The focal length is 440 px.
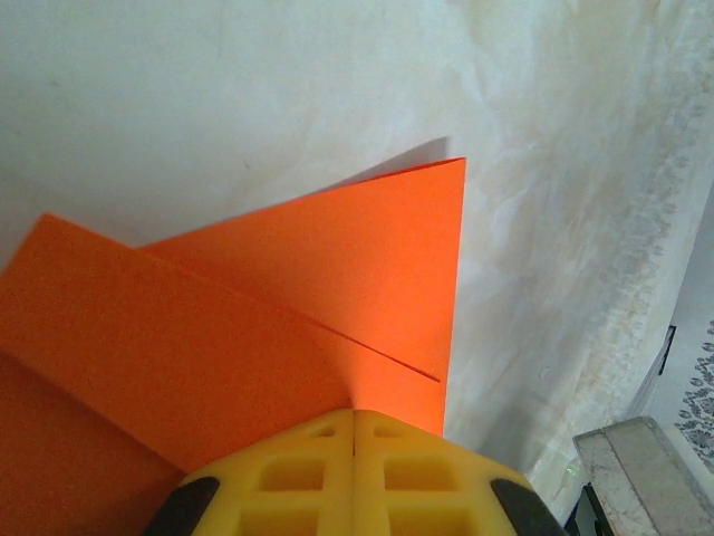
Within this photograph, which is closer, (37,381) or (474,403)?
(37,381)

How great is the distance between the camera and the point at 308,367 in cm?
7.9

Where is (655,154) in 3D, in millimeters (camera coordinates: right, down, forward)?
(167, -64, 237)

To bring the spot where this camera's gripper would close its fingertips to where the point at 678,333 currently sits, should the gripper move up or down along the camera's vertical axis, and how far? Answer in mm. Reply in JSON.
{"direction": "down", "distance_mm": 50}

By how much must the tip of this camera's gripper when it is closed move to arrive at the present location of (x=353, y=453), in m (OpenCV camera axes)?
(0.000, -0.005, -0.022)

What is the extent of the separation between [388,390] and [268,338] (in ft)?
0.130

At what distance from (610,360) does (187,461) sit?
0.323 m

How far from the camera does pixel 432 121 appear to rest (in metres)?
0.087

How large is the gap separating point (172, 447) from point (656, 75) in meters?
0.241

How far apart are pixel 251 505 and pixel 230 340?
0.023m

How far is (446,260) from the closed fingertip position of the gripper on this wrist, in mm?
43

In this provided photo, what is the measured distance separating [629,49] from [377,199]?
0.477 ft

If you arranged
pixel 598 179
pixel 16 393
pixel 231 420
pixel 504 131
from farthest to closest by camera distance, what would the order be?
pixel 598 179 → pixel 504 131 → pixel 231 420 → pixel 16 393

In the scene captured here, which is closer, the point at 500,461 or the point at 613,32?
the point at 613,32

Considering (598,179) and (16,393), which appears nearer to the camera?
(16,393)

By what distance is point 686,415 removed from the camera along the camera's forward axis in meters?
0.628

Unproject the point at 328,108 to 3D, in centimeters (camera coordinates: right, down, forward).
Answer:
(-0.3, -2.5, 6.8)

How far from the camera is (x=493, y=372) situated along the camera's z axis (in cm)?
14.9

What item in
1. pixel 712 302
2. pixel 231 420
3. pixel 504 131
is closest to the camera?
pixel 231 420

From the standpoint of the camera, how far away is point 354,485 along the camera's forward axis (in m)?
0.062

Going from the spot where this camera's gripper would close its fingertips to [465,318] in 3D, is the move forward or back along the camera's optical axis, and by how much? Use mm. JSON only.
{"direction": "forward", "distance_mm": 29}

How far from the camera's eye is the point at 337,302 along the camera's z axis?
0.079m

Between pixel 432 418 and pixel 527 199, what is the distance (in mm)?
69

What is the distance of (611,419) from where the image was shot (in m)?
0.395

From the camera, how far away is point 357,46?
6.9 centimetres

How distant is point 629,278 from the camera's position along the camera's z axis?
0.920ft

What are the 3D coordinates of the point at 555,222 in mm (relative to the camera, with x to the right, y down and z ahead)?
(72, -17, 152)
